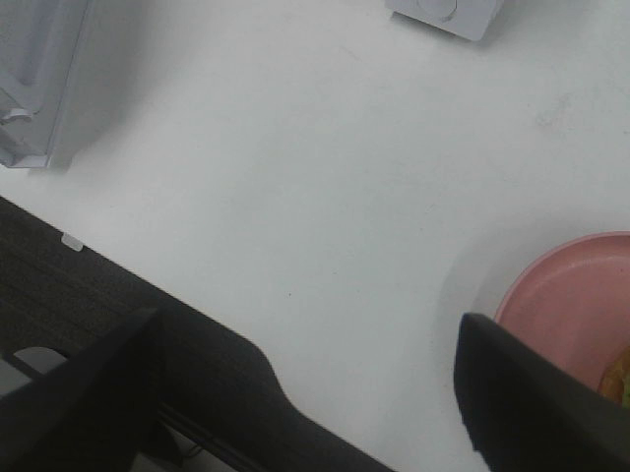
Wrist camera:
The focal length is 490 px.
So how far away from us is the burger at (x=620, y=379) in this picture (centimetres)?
31.5 cm

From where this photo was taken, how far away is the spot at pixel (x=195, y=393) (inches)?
46.2 in

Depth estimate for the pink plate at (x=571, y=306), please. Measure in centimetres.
35.7 cm

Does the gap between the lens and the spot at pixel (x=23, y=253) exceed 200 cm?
no

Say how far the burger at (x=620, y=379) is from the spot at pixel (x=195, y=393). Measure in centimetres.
103.3 cm

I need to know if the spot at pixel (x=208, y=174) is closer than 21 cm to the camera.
no

